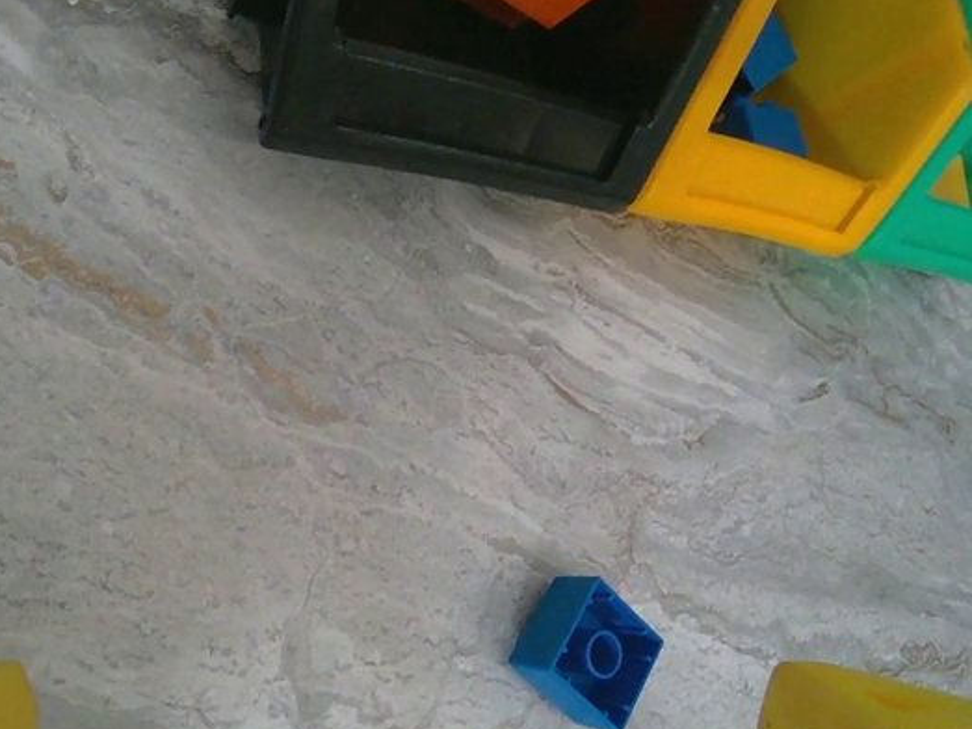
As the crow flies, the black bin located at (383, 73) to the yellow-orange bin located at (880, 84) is 21.0cm.
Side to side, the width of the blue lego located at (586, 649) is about 3.7cm.
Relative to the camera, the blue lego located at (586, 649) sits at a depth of 20.3cm.
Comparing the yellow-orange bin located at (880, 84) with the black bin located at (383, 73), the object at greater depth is the yellow-orange bin.
